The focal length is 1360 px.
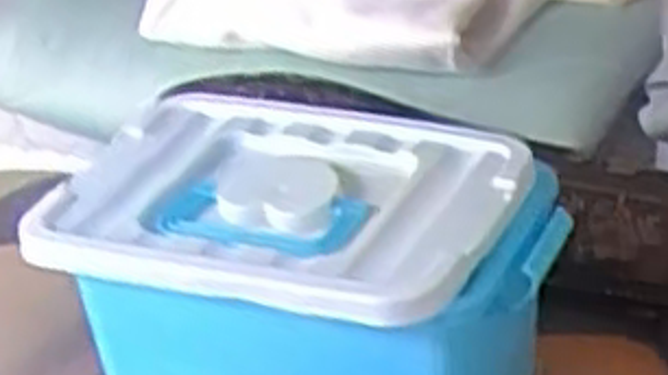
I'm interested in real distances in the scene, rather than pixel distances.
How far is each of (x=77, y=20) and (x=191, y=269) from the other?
1.785 ft

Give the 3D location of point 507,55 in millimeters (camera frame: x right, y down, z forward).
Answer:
(126, -96, 984)

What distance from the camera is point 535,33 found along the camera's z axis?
39.45 inches

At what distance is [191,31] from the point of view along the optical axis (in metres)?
1.082

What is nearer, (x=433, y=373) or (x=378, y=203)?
(x=433, y=373)

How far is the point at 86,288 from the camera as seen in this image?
2.408ft

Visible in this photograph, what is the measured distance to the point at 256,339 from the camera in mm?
684

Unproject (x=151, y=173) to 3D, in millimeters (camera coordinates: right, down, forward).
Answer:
(-103, -8, 790)

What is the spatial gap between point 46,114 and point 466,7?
37.2cm

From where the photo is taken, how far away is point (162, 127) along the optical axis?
815mm

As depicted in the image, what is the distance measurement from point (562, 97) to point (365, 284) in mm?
371

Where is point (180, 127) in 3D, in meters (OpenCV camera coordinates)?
(-0.090, -0.035, 0.816)

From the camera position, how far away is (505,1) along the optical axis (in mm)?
1049

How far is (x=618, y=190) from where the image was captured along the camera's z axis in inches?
33.06

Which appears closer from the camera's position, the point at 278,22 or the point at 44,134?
the point at 278,22

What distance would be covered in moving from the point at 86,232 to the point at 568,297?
1.026ft

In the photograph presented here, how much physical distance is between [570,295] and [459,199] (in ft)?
0.587

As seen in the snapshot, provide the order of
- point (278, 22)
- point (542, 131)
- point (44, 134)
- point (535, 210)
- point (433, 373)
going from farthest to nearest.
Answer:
point (44, 134)
point (278, 22)
point (542, 131)
point (535, 210)
point (433, 373)

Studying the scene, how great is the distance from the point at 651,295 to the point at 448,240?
20.1 centimetres

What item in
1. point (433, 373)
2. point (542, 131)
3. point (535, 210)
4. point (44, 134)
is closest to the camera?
point (433, 373)

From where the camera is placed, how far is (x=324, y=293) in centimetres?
63.9

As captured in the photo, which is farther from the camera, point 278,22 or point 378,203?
point 278,22

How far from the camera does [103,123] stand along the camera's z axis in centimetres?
107.9
